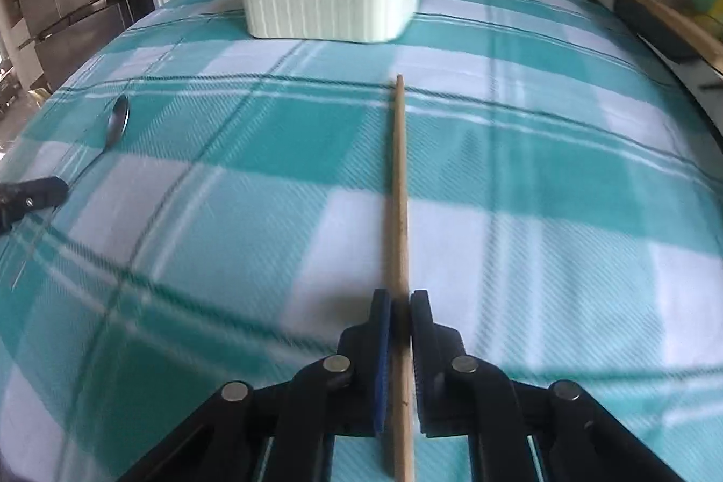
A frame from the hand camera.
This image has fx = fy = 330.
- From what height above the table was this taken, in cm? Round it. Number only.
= 13
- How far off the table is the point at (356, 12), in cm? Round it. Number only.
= 3
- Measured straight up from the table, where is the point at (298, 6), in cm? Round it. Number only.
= 3
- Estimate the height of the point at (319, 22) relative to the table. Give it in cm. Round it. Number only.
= 2
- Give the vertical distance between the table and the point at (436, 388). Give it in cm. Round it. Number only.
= 5
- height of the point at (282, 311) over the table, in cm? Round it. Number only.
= 0
